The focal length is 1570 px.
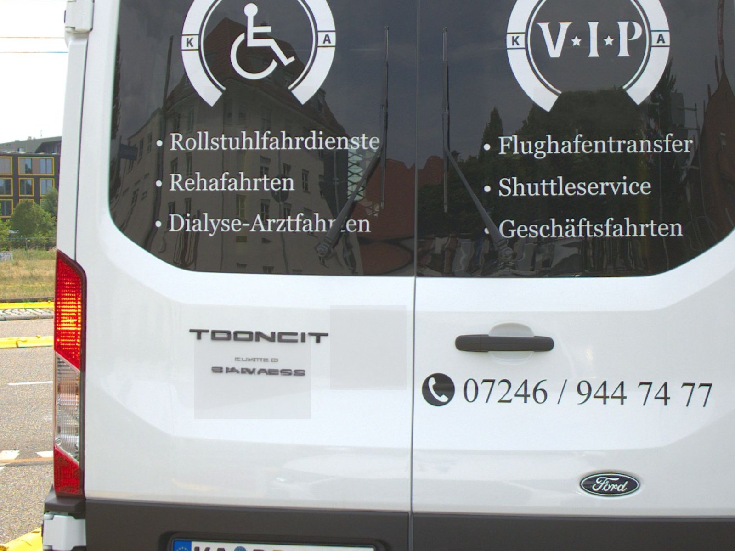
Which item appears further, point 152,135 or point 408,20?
point 152,135

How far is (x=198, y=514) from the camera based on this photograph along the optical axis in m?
3.90

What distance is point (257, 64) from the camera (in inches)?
154

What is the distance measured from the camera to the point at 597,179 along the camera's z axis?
3.82 metres

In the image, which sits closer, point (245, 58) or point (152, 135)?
point (245, 58)

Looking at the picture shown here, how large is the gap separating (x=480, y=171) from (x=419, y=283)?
0.31 meters

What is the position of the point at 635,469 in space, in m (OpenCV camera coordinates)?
(0.64, 0.46, 3.77)

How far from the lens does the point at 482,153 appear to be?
3.82m

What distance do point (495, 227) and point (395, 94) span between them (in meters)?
0.41

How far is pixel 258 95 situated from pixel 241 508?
1017 millimetres

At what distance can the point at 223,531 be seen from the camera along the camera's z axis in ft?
12.7

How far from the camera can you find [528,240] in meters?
3.78

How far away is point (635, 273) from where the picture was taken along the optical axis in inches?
150

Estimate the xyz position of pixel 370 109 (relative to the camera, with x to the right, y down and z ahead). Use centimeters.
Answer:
(1, -40, 383)

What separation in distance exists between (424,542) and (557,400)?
0.47 m

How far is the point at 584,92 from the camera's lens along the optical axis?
3.87 metres

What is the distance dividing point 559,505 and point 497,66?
105cm

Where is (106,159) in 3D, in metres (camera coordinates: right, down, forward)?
(-0.67, -0.30, 4.01)

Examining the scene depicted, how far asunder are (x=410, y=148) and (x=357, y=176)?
0.23 meters

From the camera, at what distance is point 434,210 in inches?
149

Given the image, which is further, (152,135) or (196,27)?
(152,135)
